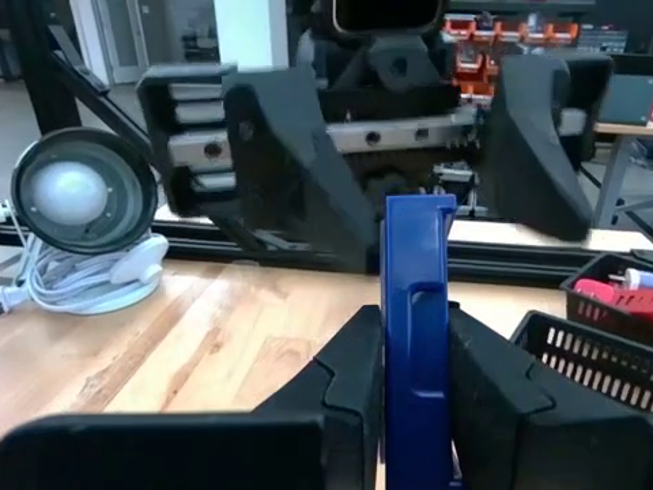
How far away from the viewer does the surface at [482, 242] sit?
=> 53.8 cm
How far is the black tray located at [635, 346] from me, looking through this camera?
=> 30.4 cm
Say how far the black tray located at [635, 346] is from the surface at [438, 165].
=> 24.3 cm
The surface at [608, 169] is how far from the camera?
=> 195.6 cm
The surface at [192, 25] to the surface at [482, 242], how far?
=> 566.6 cm
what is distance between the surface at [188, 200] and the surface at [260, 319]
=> 28.1 cm
